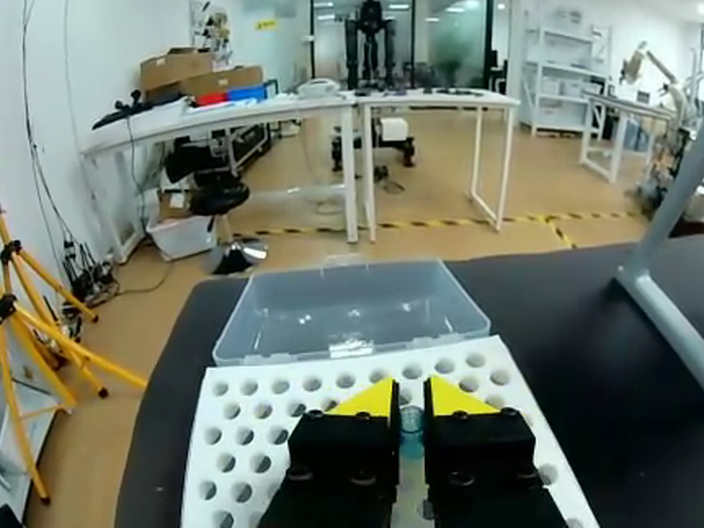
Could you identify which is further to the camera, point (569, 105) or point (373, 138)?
point (569, 105)

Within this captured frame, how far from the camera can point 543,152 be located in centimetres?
308.1

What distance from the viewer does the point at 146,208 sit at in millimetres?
1960

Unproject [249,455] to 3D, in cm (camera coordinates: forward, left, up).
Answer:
(10.2, 3.7, -6.4)

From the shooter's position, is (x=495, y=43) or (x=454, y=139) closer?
(x=454, y=139)

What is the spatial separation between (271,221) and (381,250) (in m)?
0.79

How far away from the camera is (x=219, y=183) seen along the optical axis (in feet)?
5.65

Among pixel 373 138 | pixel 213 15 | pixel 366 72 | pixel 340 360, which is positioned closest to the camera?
pixel 340 360

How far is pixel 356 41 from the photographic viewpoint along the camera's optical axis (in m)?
2.48

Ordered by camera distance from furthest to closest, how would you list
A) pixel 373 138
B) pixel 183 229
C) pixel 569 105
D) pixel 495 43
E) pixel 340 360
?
pixel 495 43 > pixel 569 105 > pixel 373 138 > pixel 183 229 > pixel 340 360

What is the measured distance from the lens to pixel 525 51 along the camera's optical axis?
136.97 inches

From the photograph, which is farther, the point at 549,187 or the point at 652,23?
the point at 652,23

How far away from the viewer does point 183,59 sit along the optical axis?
92.66 inches

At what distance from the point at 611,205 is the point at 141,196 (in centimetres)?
349.6

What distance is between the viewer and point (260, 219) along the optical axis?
2.19m

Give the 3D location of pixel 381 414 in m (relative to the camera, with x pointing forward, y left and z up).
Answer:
(0.091, -0.007, -0.042)

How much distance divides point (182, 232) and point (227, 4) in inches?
160.73

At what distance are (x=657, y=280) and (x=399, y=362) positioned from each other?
0.972 ft

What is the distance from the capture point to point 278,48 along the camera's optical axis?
4675 mm

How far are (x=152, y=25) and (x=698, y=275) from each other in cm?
360.7

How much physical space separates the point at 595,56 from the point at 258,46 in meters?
5.07

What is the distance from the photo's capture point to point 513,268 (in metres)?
0.28

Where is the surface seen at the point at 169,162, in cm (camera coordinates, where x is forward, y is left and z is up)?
(146.8, 90.5, 46.9)
